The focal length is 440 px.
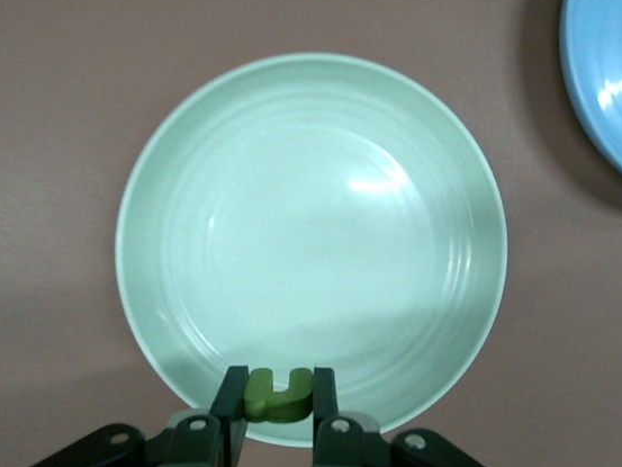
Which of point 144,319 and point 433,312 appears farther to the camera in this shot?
point 433,312

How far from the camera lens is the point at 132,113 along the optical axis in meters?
0.232

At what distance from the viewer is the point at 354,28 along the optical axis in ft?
0.801

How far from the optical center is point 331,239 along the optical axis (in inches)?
9.49

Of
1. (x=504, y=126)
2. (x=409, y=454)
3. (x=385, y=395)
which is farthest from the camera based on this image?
(x=504, y=126)

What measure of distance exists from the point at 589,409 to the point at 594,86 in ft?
0.636

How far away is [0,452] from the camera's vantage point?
229 millimetres

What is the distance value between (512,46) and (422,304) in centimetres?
15.9

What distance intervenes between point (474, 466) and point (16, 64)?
0.268m

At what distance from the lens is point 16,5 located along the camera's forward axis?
8.81 inches

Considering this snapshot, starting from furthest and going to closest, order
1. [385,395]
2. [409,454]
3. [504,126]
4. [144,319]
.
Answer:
[504,126] > [385,395] > [144,319] > [409,454]

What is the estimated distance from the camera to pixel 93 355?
0.233m

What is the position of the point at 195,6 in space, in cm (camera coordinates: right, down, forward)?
(-6.2, -12.2, 23.4)

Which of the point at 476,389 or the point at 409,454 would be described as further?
the point at 476,389

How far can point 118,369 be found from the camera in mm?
235

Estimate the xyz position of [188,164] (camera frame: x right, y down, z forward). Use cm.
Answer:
(-6.3, -3.5, 22.3)

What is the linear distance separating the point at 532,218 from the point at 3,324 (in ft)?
0.991

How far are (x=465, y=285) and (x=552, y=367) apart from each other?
3.45 inches

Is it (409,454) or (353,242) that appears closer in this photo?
(409,454)

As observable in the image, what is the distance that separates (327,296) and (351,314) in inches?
0.66

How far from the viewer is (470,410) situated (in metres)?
0.259

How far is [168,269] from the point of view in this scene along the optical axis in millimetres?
225

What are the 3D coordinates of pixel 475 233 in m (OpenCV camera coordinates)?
(0.088, 0.000, 0.235)
